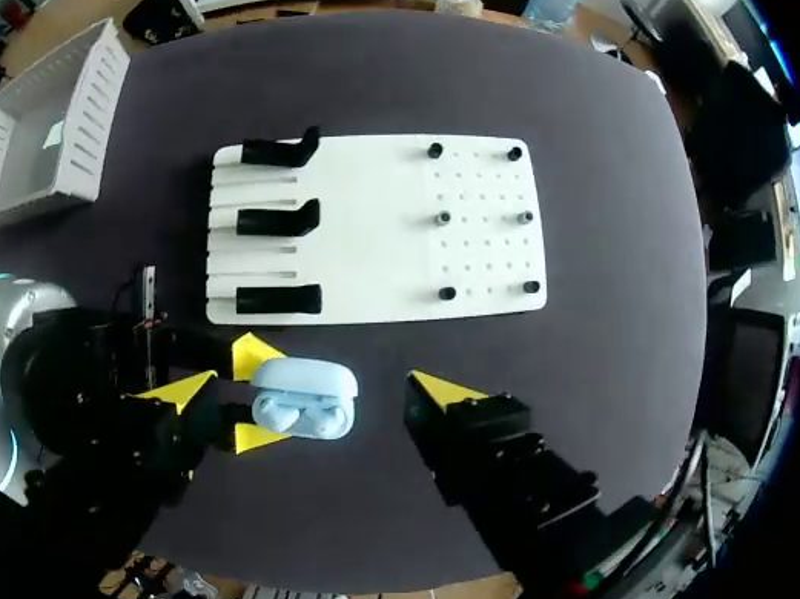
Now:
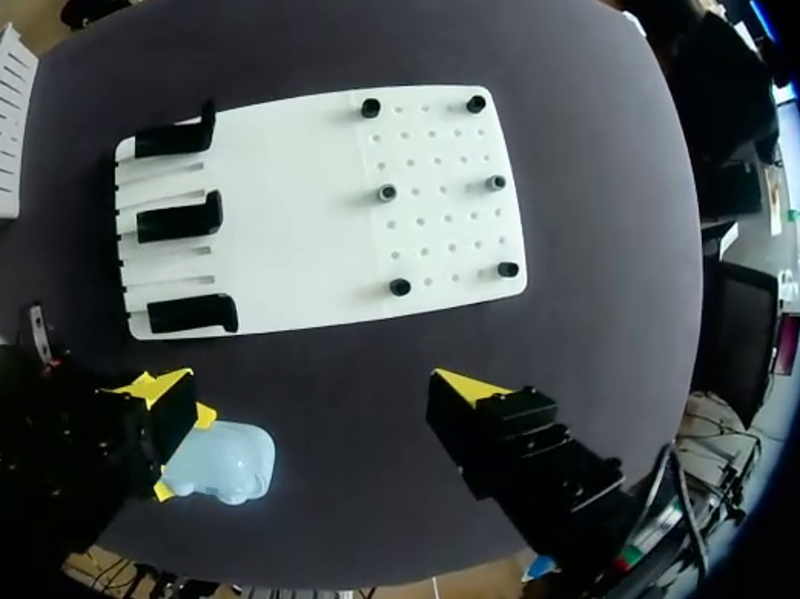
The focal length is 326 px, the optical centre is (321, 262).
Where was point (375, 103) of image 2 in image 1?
[439, 147]
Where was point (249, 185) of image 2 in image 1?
[336, 200]
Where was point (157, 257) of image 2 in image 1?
[246, 250]
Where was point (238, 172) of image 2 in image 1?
[328, 189]
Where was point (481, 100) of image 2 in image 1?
[519, 151]
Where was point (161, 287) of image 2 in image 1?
[245, 278]
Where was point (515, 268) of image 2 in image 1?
[537, 286]
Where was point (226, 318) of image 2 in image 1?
[312, 304]
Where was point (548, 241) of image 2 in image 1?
[566, 269]
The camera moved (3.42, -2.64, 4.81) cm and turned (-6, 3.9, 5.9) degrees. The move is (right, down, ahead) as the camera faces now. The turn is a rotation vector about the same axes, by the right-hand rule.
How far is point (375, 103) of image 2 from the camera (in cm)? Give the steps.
In image 1: (439, 147)
Lens distortion: too large to triangulate
Depth ≈ 19.4 cm
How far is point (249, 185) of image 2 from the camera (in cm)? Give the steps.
In image 1: (336, 200)
Lens distortion: small
Corrected for the turn = (336, 200) rotated by (6, -3.9, -5.9) degrees = (306, 164)
Disparity in x = 306 - 249 = 57 px
Pixels from centre = 306 - 321 = -15 px
Depth = (focal length * move right - pixels from centre * move ahead) / disparity = (326 * 3.42 - (-15) * 4.81) / 57 = (1114.92 - (-72.15)) / 57 = 1187.07 / 57 = 20.8 cm
